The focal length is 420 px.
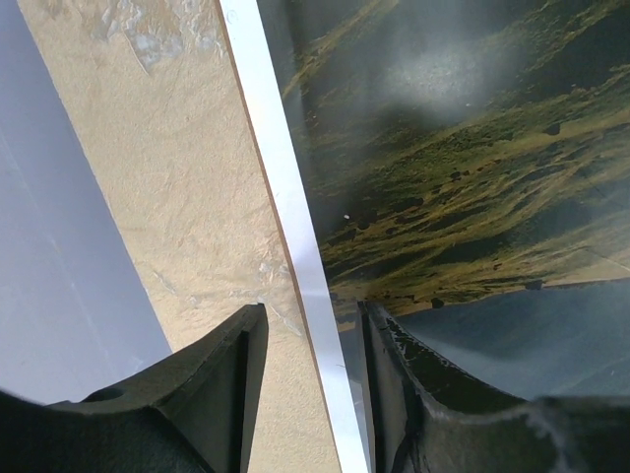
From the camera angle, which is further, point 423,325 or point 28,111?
point 28,111

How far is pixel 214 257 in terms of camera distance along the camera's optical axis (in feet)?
0.58

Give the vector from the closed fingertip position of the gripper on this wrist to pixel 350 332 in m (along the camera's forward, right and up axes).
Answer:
(0.011, 0.014, -0.010)

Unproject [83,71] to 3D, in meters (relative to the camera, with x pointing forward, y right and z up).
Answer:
(0.171, -0.091, 0.065)

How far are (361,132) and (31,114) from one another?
0.510 ft

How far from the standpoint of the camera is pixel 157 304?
20.5 cm

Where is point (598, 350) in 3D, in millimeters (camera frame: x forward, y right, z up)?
(121, 85, -34)

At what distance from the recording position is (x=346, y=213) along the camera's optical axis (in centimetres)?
14.1

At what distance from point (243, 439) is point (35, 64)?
6.82 inches

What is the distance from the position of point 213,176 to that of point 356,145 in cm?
6.0

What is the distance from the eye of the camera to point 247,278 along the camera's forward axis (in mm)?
173

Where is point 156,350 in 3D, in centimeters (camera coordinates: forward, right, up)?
(22.1, -8.2, -5.9)

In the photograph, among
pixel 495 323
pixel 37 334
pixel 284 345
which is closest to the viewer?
pixel 495 323

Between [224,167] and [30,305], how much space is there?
133 millimetres

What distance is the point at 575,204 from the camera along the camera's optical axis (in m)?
0.11

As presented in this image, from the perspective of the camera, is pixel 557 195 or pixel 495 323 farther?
pixel 495 323

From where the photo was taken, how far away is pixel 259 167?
150 mm

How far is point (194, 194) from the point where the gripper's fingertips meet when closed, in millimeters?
67

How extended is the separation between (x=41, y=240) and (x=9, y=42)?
90mm

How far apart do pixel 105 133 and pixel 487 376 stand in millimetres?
175

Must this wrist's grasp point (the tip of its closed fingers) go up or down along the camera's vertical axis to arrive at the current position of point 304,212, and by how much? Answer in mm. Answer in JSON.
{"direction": "up", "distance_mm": 35}

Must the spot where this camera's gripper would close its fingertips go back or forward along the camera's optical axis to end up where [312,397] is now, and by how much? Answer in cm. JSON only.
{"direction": "forward", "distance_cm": 3.3}

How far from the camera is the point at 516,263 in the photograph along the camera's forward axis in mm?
123

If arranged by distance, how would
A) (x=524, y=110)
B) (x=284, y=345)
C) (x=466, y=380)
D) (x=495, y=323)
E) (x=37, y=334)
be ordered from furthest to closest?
(x=37, y=334)
(x=284, y=345)
(x=495, y=323)
(x=524, y=110)
(x=466, y=380)

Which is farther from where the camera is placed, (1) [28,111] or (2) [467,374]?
(1) [28,111]

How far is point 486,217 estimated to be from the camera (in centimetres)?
12.1

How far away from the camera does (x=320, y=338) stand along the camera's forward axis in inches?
6.56
